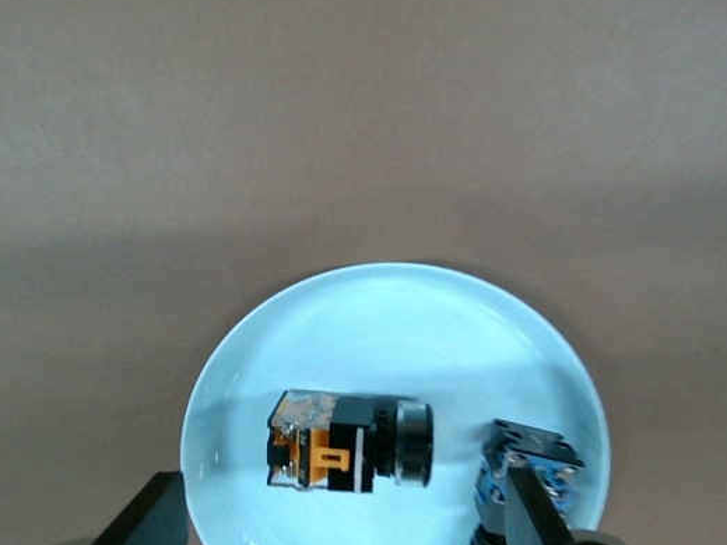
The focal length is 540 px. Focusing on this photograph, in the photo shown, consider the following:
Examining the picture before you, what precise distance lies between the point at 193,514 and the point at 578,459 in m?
0.17

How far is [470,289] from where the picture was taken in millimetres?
224

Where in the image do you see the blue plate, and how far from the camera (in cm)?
(350, 340), 23.9 cm

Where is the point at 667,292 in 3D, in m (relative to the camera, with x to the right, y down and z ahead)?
(0.133, 0.009, 0.232)

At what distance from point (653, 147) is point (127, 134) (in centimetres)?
22.2

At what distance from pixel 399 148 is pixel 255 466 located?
157mm

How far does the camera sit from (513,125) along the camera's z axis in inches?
8.80

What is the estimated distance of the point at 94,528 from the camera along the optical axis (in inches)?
10.54

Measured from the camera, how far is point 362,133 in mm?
228

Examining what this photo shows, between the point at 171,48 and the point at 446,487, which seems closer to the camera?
the point at 171,48

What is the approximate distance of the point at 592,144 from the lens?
223 millimetres

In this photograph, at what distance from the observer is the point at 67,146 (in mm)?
236

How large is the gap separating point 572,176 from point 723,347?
0.10 m

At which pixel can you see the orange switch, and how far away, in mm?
(347, 443), 210 mm

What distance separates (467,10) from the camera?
217mm

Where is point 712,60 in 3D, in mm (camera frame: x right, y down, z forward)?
(142, -86, 214)

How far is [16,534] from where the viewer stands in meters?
0.27
